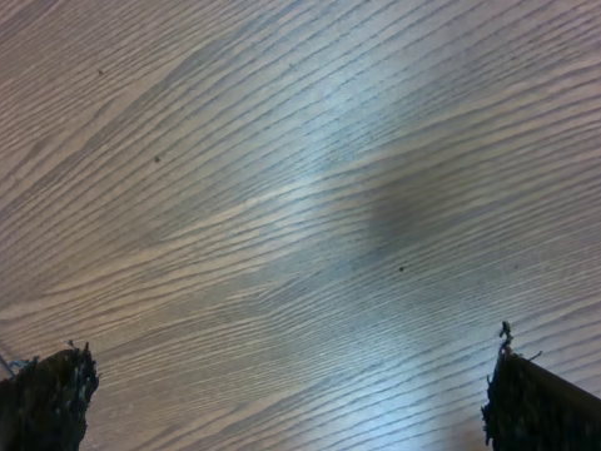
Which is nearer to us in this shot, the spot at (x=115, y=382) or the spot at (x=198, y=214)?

The spot at (x=198, y=214).

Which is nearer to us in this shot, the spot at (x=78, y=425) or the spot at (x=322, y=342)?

The spot at (x=78, y=425).

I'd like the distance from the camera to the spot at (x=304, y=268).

32.6 cm.

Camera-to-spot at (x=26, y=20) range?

32.3 cm.

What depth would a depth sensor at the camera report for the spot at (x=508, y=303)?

30.4 cm.

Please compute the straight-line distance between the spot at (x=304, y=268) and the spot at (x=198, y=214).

9.7 cm.

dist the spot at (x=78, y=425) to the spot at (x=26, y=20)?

35.9 cm.

